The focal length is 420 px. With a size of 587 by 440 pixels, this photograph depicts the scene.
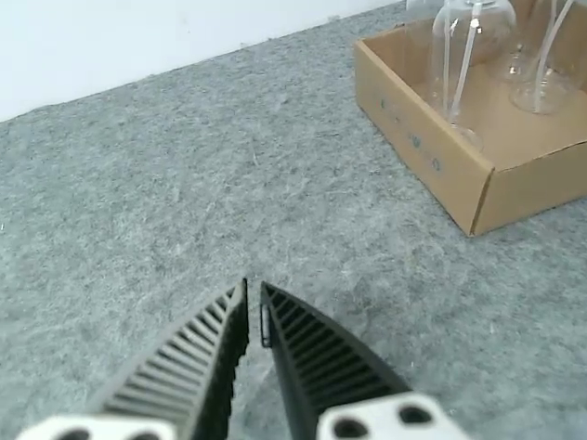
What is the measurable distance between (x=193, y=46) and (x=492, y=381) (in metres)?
0.40

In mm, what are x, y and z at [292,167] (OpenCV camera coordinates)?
(-1, -37, 293)

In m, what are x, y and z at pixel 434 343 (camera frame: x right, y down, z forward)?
(0.066, 0.058, 0.196)

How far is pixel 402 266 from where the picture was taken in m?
0.23

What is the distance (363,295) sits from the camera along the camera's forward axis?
0.22 m

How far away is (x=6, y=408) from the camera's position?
207 mm

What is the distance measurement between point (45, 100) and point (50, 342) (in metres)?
0.29

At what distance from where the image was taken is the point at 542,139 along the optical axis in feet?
0.93

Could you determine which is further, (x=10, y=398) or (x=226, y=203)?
(x=226, y=203)

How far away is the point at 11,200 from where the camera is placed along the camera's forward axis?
0.31 meters

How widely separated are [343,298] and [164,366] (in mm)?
136

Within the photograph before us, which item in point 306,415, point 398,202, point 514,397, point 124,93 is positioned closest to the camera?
point 306,415

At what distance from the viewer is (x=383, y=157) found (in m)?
0.28

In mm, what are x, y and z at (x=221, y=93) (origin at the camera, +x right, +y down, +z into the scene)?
(-64, -112, 372)

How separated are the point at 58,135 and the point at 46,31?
0.10 metres

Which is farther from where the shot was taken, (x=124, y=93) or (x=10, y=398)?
(x=124, y=93)

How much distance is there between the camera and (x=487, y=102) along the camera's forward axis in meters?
0.32

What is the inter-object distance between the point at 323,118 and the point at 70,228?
0.651 ft

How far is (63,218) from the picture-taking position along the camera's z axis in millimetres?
290

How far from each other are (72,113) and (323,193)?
25.9cm

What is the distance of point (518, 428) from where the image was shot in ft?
0.55

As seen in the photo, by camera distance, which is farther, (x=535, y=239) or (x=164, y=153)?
(x=164, y=153)

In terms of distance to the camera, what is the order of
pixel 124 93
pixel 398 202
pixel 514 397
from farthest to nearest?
pixel 124 93 > pixel 398 202 > pixel 514 397
